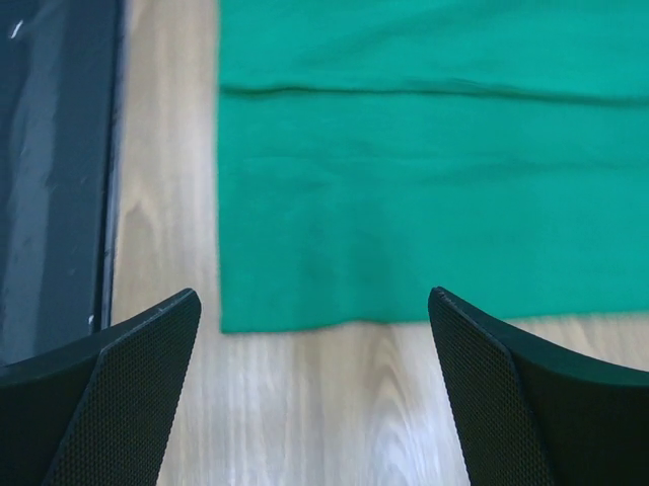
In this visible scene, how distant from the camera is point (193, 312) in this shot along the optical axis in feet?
0.477

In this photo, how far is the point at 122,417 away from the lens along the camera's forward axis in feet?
0.314

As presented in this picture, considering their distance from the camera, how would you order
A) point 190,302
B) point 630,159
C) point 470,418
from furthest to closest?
point 630,159 → point 190,302 → point 470,418

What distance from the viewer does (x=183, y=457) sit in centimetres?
25.6

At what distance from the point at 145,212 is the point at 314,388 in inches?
6.74

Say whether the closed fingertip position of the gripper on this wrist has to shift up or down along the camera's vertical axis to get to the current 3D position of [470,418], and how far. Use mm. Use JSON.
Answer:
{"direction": "down", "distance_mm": 29}

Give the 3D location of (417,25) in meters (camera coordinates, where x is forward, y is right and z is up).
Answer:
(0.297, 0.068, 0.165)

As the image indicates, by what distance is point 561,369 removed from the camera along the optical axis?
73 mm

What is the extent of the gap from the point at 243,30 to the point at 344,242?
18.1cm

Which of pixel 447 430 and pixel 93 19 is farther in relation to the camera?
pixel 93 19

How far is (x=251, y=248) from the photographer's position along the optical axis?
275 mm

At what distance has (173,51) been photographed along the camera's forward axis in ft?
1.002

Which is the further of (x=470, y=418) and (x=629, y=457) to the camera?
(x=470, y=418)

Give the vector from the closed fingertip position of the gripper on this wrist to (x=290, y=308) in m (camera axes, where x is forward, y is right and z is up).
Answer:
(0.118, -0.019, -0.023)

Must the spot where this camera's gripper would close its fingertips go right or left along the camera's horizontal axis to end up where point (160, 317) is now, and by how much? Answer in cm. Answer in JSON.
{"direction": "left", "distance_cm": 4.4}

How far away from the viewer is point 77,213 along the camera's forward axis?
286mm

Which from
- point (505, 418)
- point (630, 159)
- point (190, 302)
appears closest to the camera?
point (505, 418)

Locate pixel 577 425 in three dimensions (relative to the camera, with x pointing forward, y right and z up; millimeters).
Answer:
(62, 39, -28)

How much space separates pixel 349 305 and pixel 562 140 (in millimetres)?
189

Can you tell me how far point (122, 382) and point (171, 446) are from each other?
19.6cm

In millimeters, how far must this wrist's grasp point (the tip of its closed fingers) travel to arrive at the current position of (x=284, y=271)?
124

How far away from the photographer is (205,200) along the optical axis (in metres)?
0.283

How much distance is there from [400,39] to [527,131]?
0.115m

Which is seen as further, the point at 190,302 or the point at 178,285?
the point at 178,285

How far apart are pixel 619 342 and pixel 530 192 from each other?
113 mm

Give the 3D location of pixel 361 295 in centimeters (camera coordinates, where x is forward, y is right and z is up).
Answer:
(26.7, 2.3, -3.3)

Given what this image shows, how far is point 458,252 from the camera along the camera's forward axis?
26.8cm
